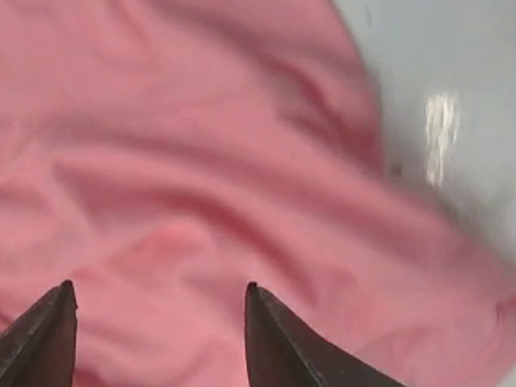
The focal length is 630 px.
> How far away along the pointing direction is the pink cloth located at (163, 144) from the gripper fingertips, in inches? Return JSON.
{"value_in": 4.9}
